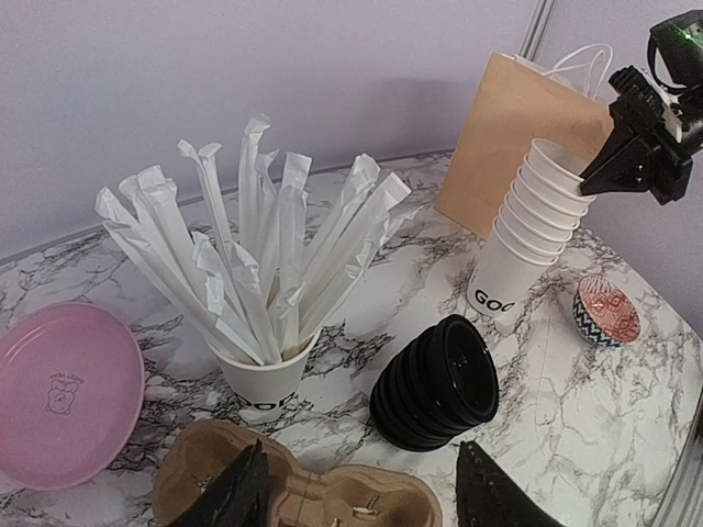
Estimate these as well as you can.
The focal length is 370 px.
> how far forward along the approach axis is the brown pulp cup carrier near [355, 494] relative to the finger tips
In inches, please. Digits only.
3.9
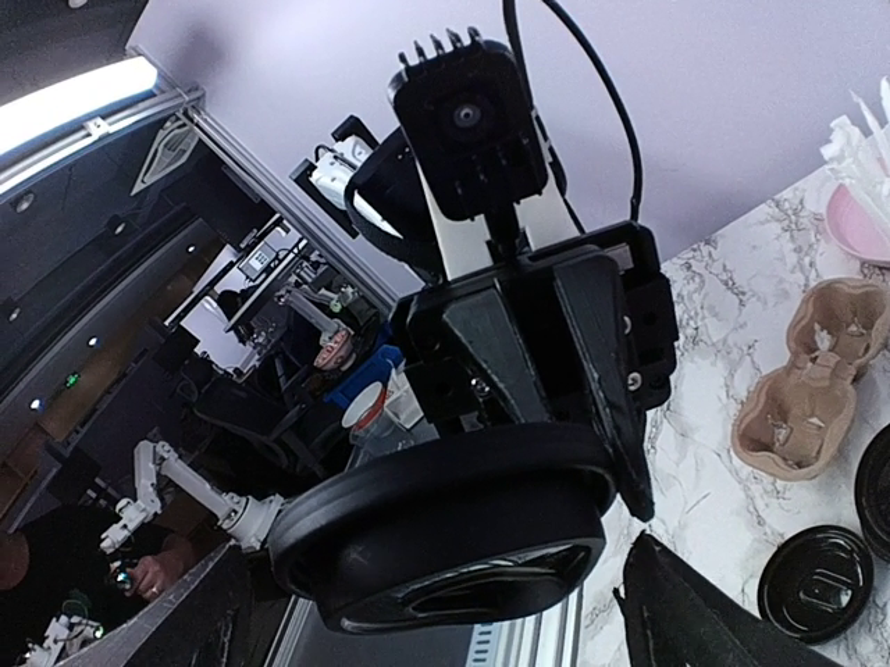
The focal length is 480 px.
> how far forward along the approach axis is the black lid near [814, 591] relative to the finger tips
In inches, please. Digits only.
2.5
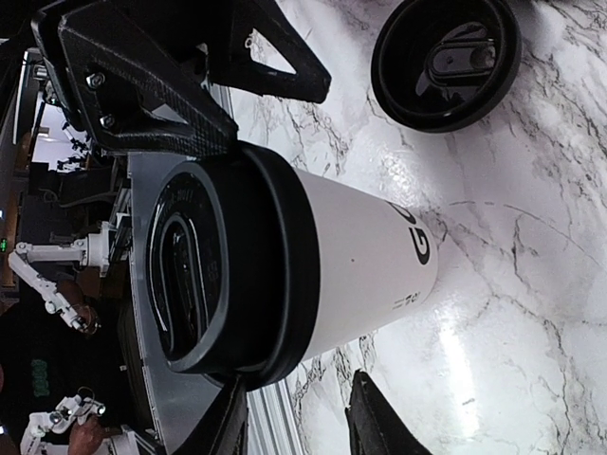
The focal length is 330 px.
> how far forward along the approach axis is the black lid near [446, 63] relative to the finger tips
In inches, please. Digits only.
4.4
